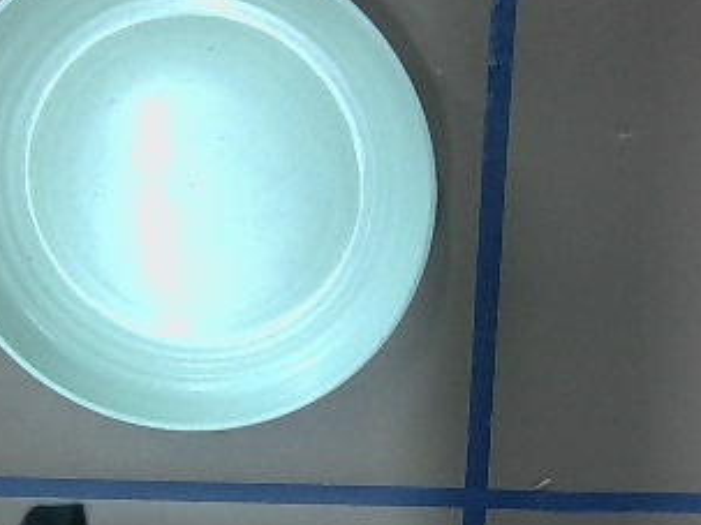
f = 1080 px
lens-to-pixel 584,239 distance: 17.5 inches
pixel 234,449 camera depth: 18.7 inches
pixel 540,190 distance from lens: 17.3 inches
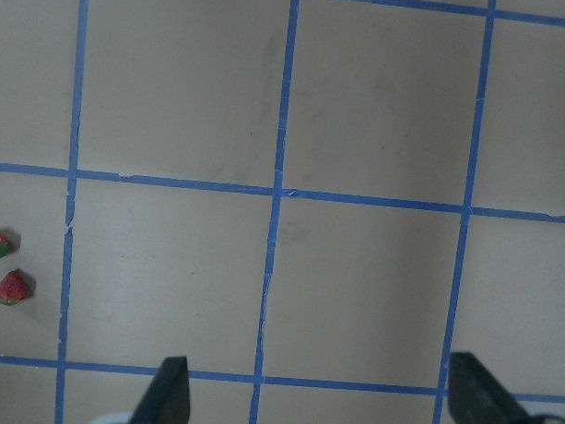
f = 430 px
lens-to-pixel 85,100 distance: 19.7 inches
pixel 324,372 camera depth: 21.5 inches
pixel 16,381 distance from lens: 20.9 inches
